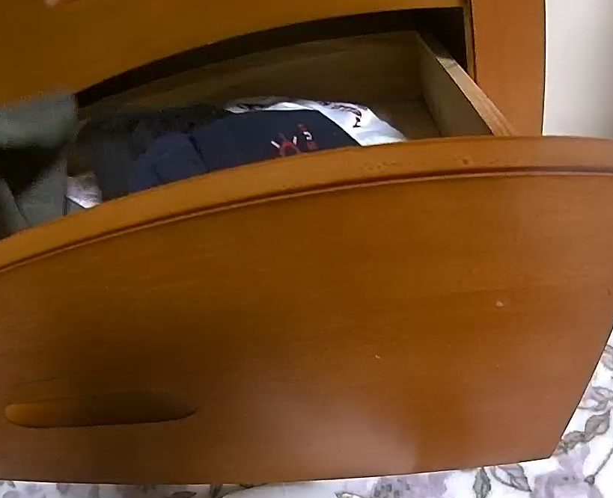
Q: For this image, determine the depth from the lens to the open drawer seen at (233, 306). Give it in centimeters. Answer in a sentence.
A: I'd estimate 11.8 centimeters.
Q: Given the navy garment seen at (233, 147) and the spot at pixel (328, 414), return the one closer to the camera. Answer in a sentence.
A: The closer one is the spot at pixel (328, 414).
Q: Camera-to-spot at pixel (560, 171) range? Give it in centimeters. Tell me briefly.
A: Estimated at 8.8 centimeters.
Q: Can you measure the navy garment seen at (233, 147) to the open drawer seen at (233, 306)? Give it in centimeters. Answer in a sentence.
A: The distance is about 15.2 centimeters.
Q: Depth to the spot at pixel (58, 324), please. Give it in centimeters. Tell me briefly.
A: 12.4 centimeters.
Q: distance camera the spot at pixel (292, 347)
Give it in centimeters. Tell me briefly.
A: About 12.8 centimeters.
